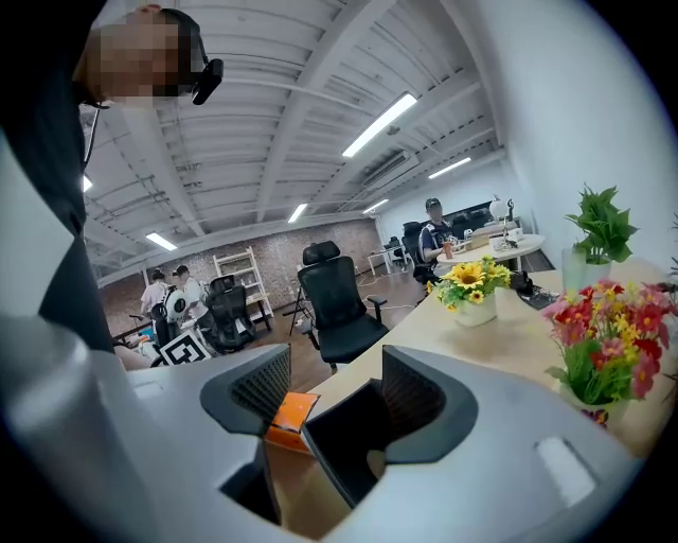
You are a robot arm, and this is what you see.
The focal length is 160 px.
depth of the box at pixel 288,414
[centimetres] Roughly 19.6 cm from the viewpoint.
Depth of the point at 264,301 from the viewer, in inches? I'd estimate 164.4 in.
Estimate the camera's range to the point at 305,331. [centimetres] I'd say 105.8 cm.
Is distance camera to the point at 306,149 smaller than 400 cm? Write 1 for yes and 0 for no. 1
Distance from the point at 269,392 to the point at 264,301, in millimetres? My estimate is 4681 mm.
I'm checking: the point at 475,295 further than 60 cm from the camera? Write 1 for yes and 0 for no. 0
